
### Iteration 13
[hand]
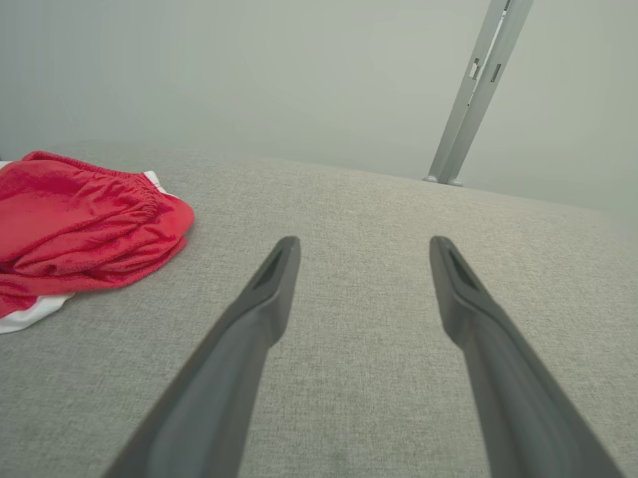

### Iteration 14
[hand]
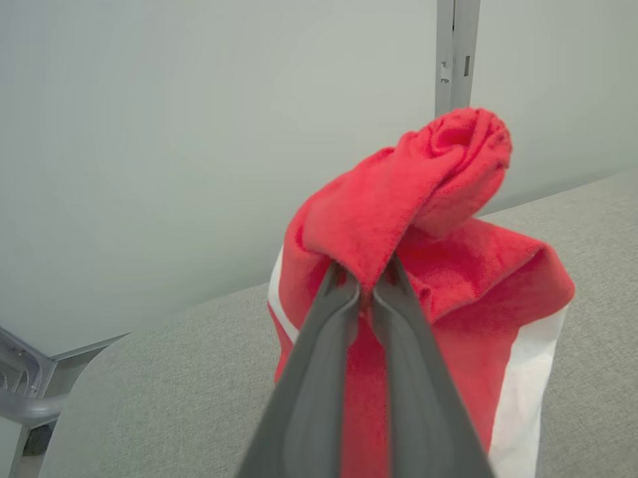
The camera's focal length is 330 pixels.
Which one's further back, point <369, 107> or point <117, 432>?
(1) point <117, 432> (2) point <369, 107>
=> (2)
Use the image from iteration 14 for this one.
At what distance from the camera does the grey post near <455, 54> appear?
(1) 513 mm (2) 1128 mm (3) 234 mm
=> (1)
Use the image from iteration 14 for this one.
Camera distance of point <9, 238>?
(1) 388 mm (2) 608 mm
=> (2)
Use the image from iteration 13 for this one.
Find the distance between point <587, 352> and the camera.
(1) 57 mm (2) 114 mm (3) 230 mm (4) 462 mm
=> (3)
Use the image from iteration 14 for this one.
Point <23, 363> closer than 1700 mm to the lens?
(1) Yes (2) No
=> (1)
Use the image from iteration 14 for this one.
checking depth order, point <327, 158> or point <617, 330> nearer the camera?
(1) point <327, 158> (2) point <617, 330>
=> (2)
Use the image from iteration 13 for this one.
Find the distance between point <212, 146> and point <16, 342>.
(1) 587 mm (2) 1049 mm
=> (1)
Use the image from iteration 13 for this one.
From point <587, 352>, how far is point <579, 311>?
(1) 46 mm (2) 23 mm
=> (1)
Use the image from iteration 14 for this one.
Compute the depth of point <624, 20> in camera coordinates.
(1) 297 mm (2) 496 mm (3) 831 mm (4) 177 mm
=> (2)
